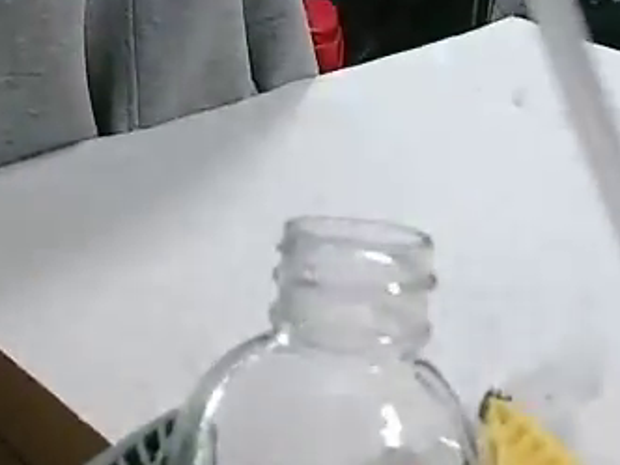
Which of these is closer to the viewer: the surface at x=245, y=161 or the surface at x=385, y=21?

the surface at x=245, y=161

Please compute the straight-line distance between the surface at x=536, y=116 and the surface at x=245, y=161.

20.8 cm

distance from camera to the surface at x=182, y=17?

57.7 cm

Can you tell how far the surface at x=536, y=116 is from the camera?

59.0 cm

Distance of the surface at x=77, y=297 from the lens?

42.1 cm

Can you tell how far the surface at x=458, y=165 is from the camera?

53.0 cm

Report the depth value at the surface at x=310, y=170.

52.9 cm

